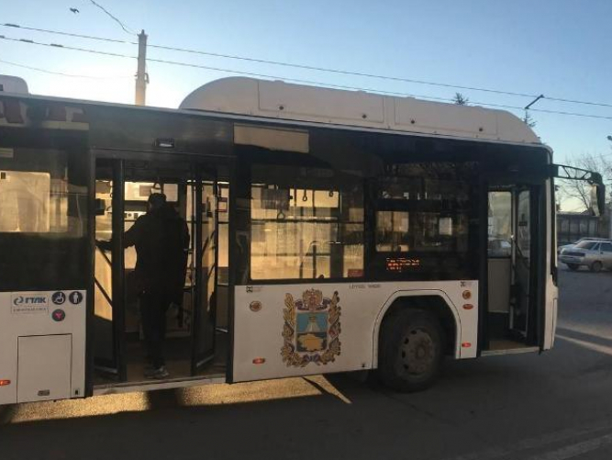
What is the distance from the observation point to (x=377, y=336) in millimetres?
6390

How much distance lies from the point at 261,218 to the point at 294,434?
2033 mm

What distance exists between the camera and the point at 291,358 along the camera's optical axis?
594 centimetres

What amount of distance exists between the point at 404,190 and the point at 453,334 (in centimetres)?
179

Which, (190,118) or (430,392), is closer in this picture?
(190,118)

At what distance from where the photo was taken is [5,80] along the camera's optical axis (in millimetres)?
5182

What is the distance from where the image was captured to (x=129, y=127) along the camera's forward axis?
5.34 metres

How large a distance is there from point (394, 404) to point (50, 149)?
4.18 meters

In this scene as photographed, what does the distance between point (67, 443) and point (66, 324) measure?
0.99 meters

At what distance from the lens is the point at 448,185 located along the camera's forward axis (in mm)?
6703

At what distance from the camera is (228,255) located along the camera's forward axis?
18.9 feet

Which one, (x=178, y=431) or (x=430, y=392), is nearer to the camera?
(x=178, y=431)

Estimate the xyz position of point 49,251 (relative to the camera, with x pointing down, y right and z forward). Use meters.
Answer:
(0.18, -2.15, 5.04)

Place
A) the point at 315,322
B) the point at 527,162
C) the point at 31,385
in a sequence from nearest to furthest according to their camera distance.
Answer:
the point at 31,385, the point at 315,322, the point at 527,162

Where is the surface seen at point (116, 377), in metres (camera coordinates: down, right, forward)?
(1.35, -1.72, 5.43)

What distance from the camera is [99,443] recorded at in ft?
16.5

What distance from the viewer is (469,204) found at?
680cm

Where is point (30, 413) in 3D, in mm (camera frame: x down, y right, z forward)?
(1773, -2657, 5764)

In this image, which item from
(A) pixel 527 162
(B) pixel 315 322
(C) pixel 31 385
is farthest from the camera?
(A) pixel 527 162

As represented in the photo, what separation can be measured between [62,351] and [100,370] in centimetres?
51

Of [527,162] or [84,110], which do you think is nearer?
[84,110]

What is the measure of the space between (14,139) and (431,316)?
15.0 ft

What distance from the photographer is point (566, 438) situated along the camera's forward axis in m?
5.31
